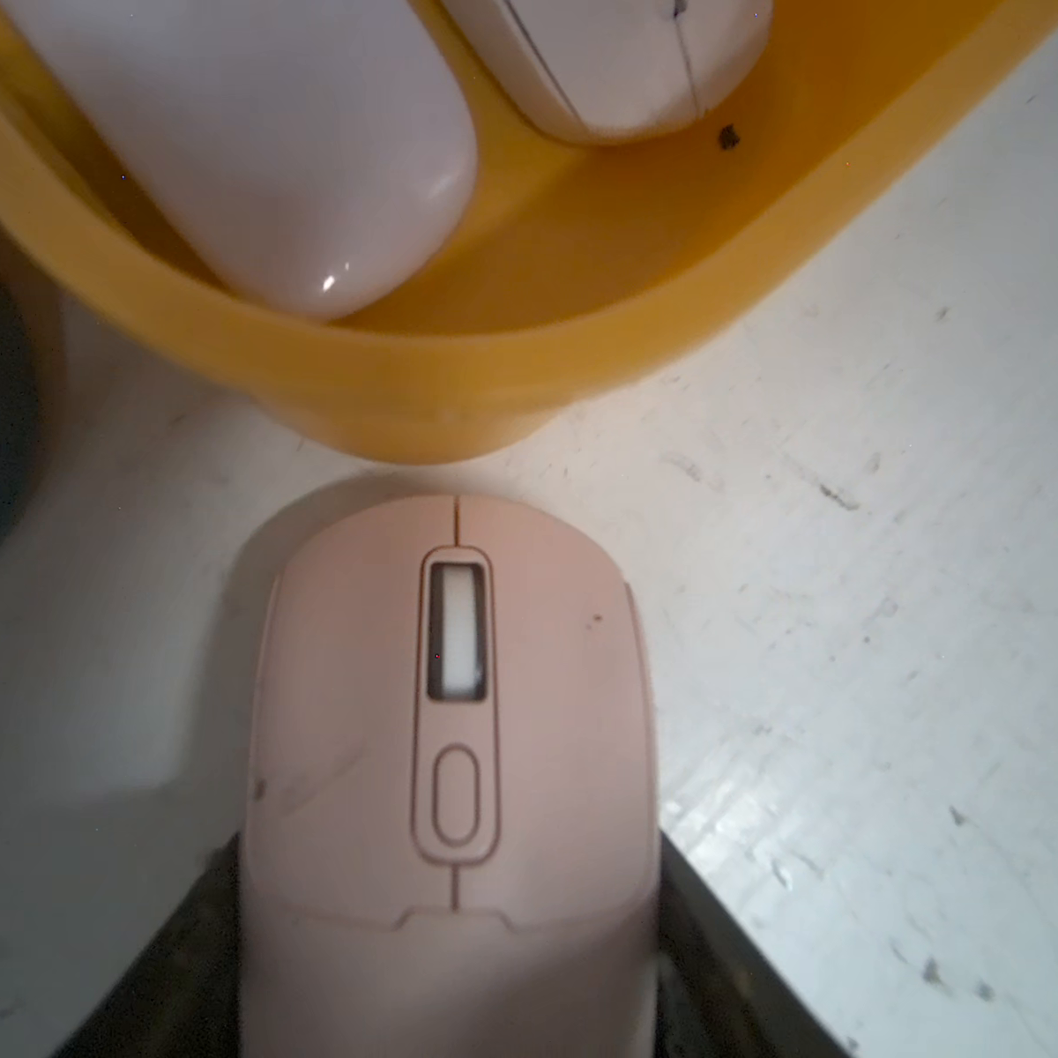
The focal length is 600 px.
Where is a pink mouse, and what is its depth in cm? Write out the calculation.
Location: (452, 733)
Edge pixels: (248, 776), (655, 776)
Span in pixels = 655 − 248 = 407 px
Actual span ≈ 5.4 cm
Distance = focal length × actual span ÷ span in pixels = 600 × 5.4 ÷ 407 = 8.0 cm
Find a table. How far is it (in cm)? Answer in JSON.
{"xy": [975, 548], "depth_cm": 11.9}
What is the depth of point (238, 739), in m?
0.103
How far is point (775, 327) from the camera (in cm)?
12.4
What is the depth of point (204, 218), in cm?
9.7
